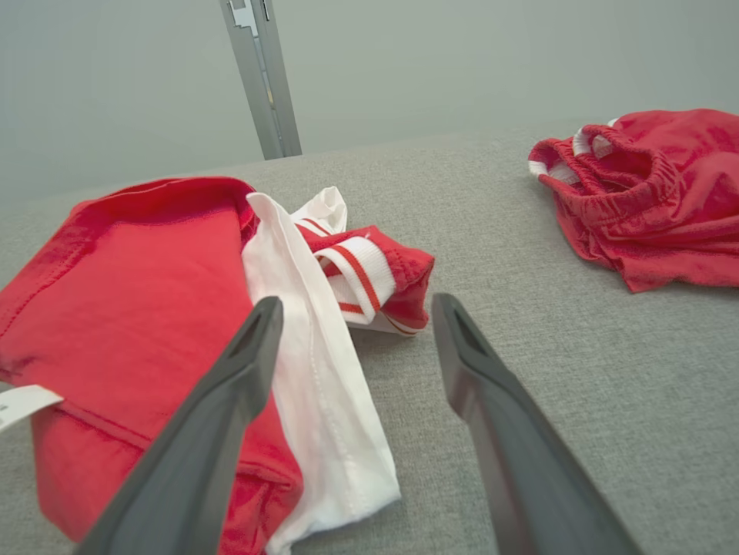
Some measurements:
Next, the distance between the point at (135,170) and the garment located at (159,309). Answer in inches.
The point at (135,170) and the garment located at (159,309) are 26.3in apart.

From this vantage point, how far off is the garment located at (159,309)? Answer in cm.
The range from the camera to the garment located at (159,309) is 16.0cm.

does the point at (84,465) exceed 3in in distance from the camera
Yes

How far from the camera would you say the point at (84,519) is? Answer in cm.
From where the picture was taken, the point at (84,519) is about 11.2cm away.

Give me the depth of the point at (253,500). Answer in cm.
The point at (253,500) is at a depth of 11.7cm.

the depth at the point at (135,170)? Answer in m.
From the viewpoint of this photo, the point at (135,170) is 0.684m away.

